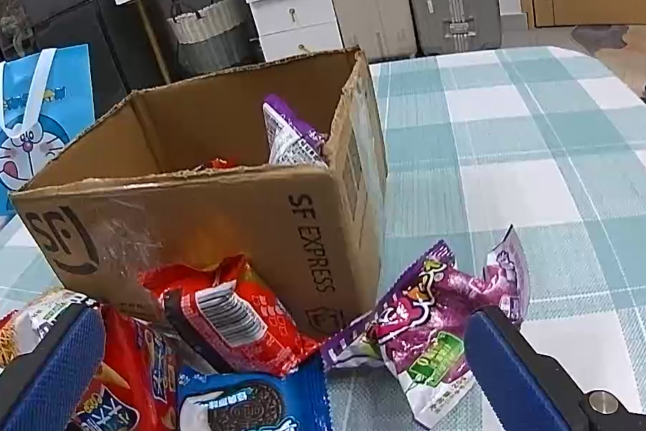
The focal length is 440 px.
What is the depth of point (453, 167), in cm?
31.8
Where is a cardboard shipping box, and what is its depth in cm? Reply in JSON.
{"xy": [126, 203], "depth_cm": 19.2}
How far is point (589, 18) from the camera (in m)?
1.726
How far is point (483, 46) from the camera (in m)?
1.538
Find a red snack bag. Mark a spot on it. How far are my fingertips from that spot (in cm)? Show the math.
Where the fingertips would meet: at (288, 308), depth ≈ 12.9 cm
Red snack bag: at (234, 313), depth ≈ 17.2 cm
Forward = object depth − fingertip depth = 17.2 − 12.9 = 4.3 cm
Right of the fingertips ≈ -2.1 cm
Down from the fingertips ≈ 1.4 cm
Distance = √(forward² + right² + down²) = √(4.3² + (-2.1)² + 1.4²) = 5.0 cm
